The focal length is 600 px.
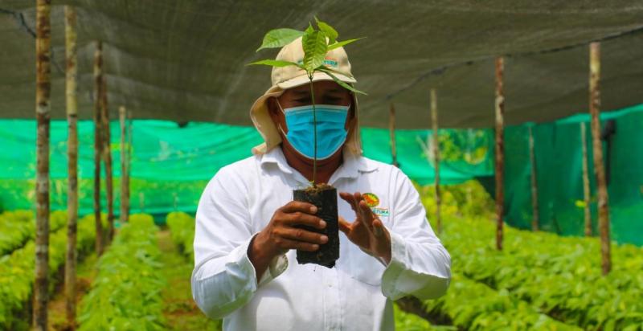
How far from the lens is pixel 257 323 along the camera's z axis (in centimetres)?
176

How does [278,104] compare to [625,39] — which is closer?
[278,104]

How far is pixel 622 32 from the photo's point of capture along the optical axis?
17.7 feet

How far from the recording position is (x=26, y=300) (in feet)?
18.2

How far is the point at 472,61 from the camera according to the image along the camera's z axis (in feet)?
22.8

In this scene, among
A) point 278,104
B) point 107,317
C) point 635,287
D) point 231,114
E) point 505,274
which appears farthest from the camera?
point 231,114

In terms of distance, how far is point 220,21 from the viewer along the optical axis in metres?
4.68

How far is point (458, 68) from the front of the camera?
7.35m

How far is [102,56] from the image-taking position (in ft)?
24.2

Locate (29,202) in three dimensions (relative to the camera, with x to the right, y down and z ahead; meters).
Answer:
(-7.13, 0.89, 14.54)

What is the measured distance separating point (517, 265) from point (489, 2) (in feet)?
14.1

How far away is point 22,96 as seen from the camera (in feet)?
29.1

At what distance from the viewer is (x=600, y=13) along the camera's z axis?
441 cm

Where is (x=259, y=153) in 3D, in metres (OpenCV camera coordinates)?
(-0.21, -0.04, 1.97)

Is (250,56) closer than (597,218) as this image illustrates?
Yes

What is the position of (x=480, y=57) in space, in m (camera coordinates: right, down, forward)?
(1.71, -1.16, 6.41)

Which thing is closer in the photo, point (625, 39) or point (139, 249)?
point (625, 39)

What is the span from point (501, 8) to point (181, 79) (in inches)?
188

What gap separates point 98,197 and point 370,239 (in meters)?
6.80

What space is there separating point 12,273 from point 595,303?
5466 mm

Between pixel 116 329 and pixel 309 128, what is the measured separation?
2894 mm

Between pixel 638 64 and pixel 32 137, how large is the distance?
11697 mm

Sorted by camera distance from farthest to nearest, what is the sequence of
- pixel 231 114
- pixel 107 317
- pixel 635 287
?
pixel 231 114, pixel 635 287, pixel 107 317
